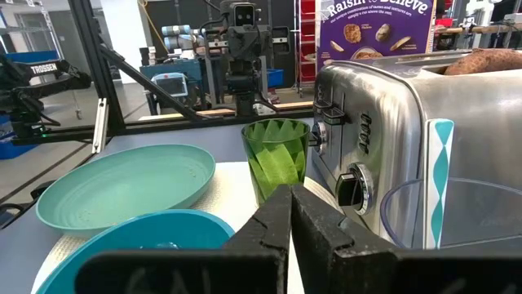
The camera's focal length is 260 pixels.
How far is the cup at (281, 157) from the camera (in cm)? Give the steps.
Actual span ≈ 7.3 cm
Edges: (249, 165), (306, 152)
Span in the image = √((306 - 249)² + (165 - 152)²) = 58 px
Depth = focal length × actual span / span in the image = 260 × 7.3 / 58 = 32.7 cm
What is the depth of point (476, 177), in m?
0.222
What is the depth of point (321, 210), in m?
0.078
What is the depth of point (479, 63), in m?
0.235
